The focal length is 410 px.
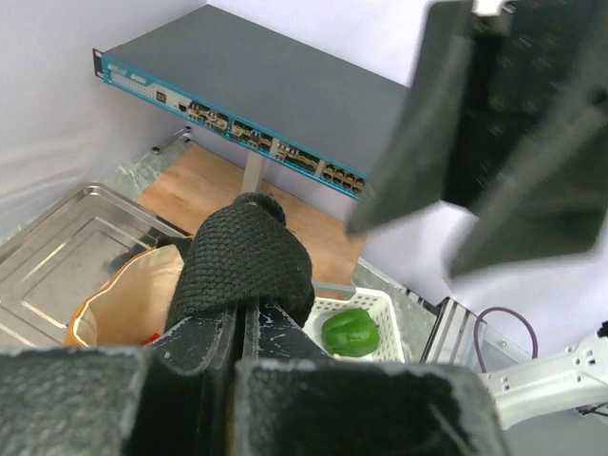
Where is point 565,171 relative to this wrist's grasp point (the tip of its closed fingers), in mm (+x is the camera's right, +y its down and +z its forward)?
(112, -38, 5)

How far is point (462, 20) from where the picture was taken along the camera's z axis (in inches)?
7.30

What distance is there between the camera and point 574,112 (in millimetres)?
151

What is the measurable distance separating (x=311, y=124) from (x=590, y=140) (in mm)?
442

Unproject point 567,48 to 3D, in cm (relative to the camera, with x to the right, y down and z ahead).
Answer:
(10.6, -7.2, 17.5)

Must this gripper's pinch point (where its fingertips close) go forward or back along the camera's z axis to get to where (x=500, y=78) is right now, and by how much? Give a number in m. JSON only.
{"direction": "forward", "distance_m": 0.045}

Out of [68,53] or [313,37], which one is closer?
[68,53]

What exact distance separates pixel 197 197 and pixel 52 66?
349 millimetres

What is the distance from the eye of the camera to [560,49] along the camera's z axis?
0.176 meters

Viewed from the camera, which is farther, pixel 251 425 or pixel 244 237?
pixel 244 237

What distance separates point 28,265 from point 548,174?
72.0 centimetres

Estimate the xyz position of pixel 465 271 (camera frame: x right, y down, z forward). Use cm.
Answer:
(5.4, 1.5, 14.3)

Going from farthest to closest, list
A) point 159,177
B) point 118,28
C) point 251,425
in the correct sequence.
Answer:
point 159,177 > point 118,28 > point 251,425

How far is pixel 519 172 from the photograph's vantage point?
14.7cm

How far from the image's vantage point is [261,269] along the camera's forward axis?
0.110 meters

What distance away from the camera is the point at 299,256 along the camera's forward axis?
0.123 metres

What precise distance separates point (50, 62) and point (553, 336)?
1012mm

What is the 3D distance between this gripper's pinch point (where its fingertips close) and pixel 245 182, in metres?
0.638

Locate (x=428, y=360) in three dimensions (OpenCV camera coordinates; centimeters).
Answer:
(23.0, 24.7, 78.4)

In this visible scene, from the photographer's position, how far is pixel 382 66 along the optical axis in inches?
28.39

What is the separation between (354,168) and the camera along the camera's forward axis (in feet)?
1.734

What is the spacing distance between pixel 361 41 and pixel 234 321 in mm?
713

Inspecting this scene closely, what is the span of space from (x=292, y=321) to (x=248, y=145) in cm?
48.8

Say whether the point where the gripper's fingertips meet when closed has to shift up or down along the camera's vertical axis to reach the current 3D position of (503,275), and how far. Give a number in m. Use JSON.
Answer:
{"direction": "down", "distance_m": 0.072}

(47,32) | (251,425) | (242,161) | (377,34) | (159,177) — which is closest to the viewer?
(251,425)

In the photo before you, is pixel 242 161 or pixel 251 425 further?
pixel 242 161

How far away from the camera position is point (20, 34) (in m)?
0.486
